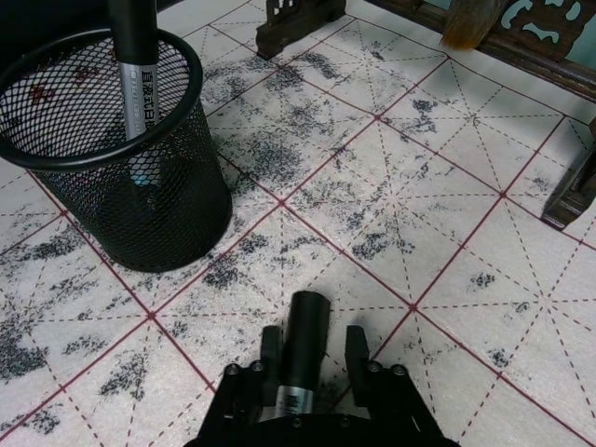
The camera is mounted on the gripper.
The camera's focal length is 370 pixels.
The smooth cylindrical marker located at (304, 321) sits 17.4 cm from the camera.
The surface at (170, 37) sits 16.7 cm from the camera.
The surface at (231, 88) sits 29.4 cm from the camera.
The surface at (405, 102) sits 27.9 cm from the camera.
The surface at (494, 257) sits 20.9 cm from the camera.
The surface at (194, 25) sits 34.3 cm from the camera.
